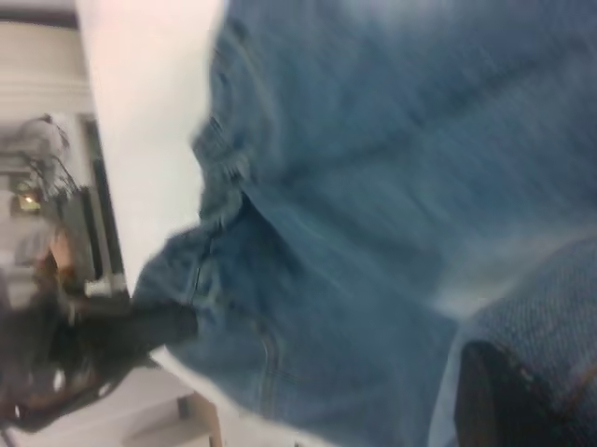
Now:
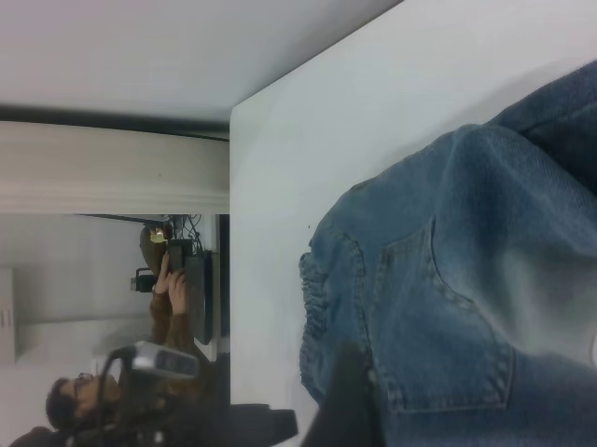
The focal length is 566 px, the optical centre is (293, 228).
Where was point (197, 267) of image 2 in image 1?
[75, 206]
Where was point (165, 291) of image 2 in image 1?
[47, 253]
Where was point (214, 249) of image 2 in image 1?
[89, 183]
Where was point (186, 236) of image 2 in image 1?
[58, 185]
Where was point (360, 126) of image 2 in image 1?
out of view
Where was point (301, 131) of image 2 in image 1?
out of view
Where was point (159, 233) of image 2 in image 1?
[30, 199]
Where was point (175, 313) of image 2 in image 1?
[61, 268]
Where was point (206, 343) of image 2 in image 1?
[98, 279]
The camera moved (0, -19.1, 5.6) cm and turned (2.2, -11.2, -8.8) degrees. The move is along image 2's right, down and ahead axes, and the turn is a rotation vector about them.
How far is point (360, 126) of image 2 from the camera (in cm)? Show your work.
Same point in image 1: out of view, so can't triangulate
Depth ~ 49.3 cm
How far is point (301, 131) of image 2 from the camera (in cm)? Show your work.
Same point in image 1: out of view, so can't triangulate
Depth ~ 62.1 cm
